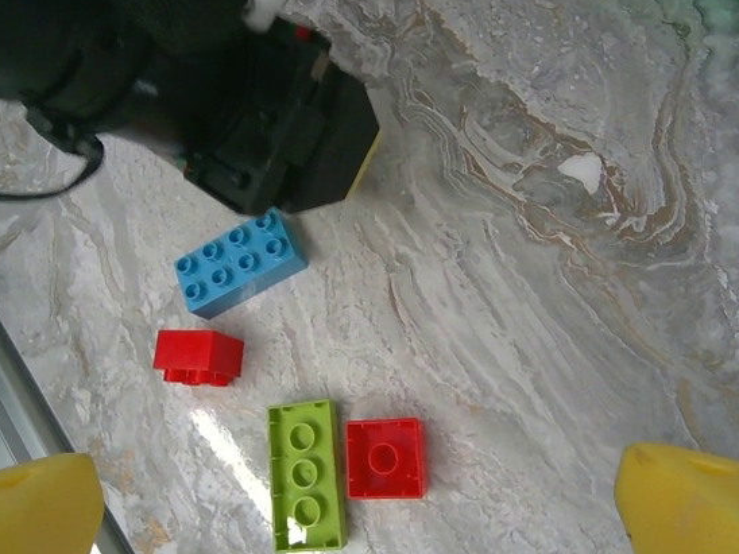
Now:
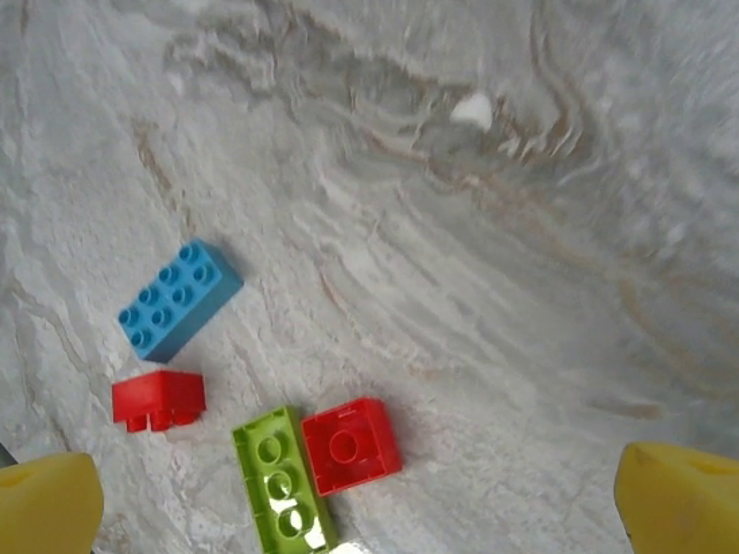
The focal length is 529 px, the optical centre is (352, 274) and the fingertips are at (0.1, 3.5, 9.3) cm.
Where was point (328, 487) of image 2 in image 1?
[359, 492]
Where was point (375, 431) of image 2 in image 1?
[417, 454]
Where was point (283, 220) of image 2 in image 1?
[364, 215]
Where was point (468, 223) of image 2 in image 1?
[549, 278]
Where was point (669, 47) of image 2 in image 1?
out of view
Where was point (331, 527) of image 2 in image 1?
[344, 525]
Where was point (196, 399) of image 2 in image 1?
[234, 365]
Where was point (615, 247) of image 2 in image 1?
[685, 346]
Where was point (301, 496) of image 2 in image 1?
[322, 489]
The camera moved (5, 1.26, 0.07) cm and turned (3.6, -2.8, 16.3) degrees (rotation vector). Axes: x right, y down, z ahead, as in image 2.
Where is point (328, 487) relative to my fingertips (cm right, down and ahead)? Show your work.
Same point in image 1: (359, 492)
Lens distortion: small
Corrected for the turn = (359, 492) rotated by (-3.6, 2.8, -16.3) degrees = (453, 518)
Disparity in x = 453 − 328 = 125 px
Pixels from centre = 453 − 352 = 101 px
Depth = (focal length × move right − pixels from centre × move ahead) ÷ disparity = (529 × 5 − 101 × 0.07) ÷ 125 = (2645 − 7.07) ÷ 125 = 2637.93 ÷ 125 = 21.1 cm
Right of the camera = (x − centre x) × depth ÷ focal length = (328 − 352) × 21.1 ÷ 529 = -1.0 cm
Down from the camera = (y − centre y) × depth ÷ focal length = (487 − 274) × 21.1 ÷ 529 = 8.5 cm
From the fingertips = (right, down, depth) − fingertips = (-1.0, 8.5, 21.1) − (0.1, 3.5, 9.3) = (-1.1, 5.0, 11.8) cm
Would the fingertips close on that exact spot? no
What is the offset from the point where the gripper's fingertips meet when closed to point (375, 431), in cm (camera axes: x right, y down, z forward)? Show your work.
Same point in image 1: (417, 454)
Lens distortion: small
Corrected for the turn = (417, 454) rotated by (-3.6, 2.8, -16.3) degrees = (499, 463)
Disparity in x = 499 − 375 = 124 px
Pixels from centre = 499 − 352 = 147 px
Depth = (focal length × move right − pixels from centre × move ahead) ÷ disparity = (529 × 5 − 147 × 0.07) ÷ 124 = (2645 − 10.29) ÷ 124 = 2634.71 ÷ 124 = 21.2 cm
Right of the camera = (x − centre x) × depth ÷ focal length = (375 − 352) × 21.2 ÷ 529 = 0.9 cm
Down from the camera = (y − centre y) × depth ÷ focal length = (431 − 274) × 21.2 ÷ 529 = 6.3 cm
From the fingertips = (right, down, depth) − fingertips = (0.9, 6.3, 21.2) − (0.1, 3.5, 9.3) = (0.8, 2.8, 11.9) cm
Would the fingertips close on that exact spot? no
